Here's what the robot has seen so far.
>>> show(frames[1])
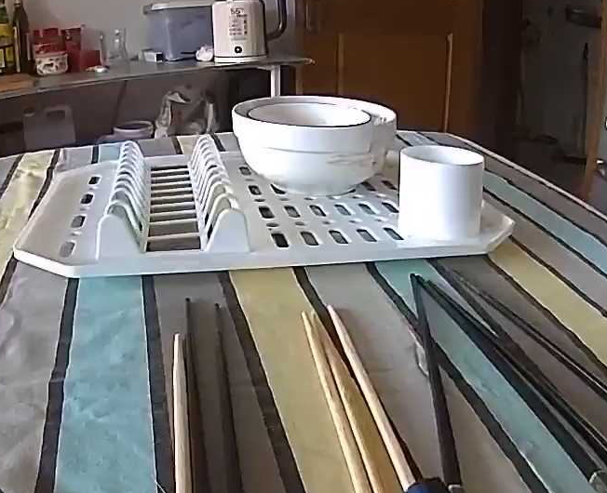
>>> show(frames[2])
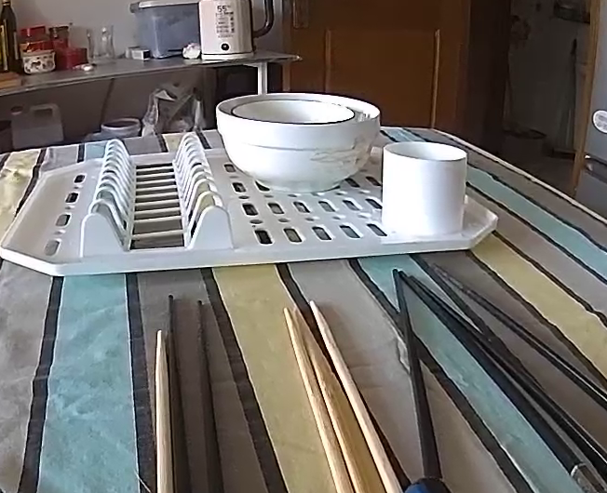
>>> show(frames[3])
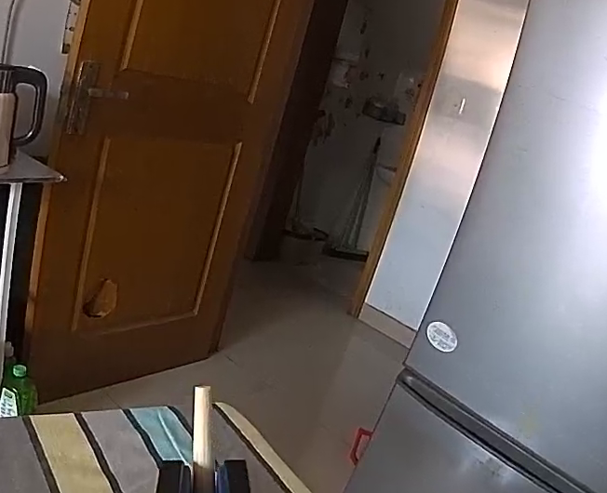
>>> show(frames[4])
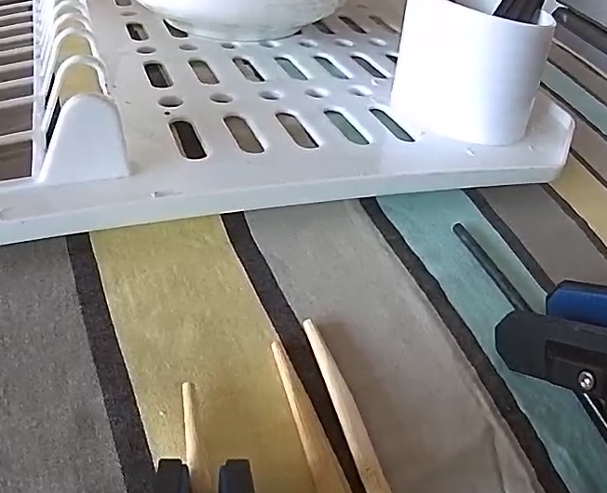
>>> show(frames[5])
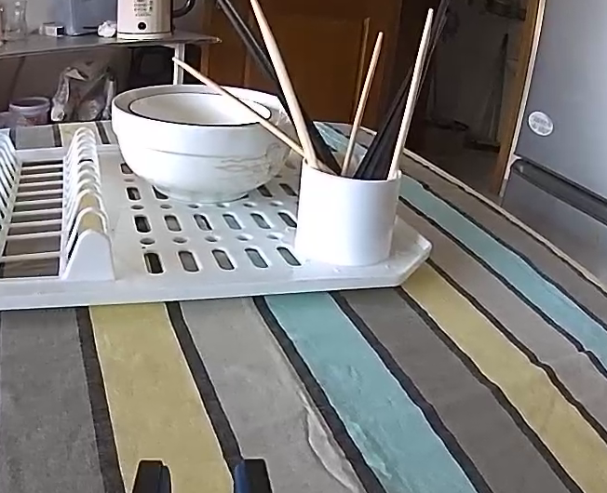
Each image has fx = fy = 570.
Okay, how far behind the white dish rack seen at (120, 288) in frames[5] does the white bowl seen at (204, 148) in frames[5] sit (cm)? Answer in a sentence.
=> The white bowl seen at (204, 148) in frames[5] sits 9.6 cm further back.
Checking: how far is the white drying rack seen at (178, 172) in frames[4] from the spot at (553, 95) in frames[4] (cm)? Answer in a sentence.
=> It's about 28.0 cm.
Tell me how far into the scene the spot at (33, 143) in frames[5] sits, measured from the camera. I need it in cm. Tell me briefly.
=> 56.6 cm from the camera.
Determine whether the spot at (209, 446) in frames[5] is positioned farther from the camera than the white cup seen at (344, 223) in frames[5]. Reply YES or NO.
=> NO
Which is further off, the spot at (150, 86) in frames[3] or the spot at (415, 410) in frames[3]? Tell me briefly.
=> The spot at (150, 86) in frames[3], I'd say.
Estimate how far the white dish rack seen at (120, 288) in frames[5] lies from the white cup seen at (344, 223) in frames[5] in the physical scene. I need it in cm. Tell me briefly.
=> roughly 14.8 cm
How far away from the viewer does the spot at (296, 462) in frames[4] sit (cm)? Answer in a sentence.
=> I'd say 13.2 cm.
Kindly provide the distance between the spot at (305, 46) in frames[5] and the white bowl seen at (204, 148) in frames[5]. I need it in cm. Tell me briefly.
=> About 154.3 cm, straight-line.
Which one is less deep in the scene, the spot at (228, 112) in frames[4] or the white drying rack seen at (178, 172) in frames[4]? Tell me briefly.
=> the white drying rack seen at (178, 172) in frames[4]
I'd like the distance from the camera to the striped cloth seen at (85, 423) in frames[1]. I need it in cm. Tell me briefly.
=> Somewhere near 24.2 cm.
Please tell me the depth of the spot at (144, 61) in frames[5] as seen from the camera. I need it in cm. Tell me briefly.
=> Depth: 172.2 cm.
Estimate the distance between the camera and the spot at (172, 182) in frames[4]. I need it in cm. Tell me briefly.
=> About 19.0 cm from the camera.
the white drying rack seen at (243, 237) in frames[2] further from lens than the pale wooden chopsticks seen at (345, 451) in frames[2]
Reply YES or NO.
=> YES
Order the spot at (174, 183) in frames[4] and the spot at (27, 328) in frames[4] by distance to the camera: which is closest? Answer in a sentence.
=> The spot at (27, 328) in frames[4] is closer.
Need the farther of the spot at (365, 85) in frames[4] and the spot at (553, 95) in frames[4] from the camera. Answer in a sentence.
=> It would be the spot at (553, 95) in frames[4].
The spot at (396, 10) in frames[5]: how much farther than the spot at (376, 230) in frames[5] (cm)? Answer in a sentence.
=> It's 162.9 cm deeper.
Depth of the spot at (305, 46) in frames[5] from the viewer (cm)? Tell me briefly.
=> Close to 182.7 cm.
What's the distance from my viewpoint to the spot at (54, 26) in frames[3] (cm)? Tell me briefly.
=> 149.9 cm from the camera.
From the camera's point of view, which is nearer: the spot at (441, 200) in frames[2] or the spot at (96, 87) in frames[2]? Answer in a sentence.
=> The spot at (441, 200) in frames[2] is the nearer one.
